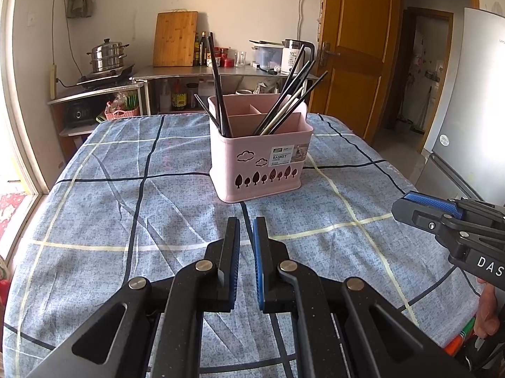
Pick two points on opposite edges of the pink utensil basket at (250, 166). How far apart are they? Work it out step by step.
Actual span ~ 17.4 cm
Opposite edges: (261, 94), (261, 196)
Apparent span = 196 - 94 = 102 px
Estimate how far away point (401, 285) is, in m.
0.204
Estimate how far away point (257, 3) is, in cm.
132.0
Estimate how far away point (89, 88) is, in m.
1.021
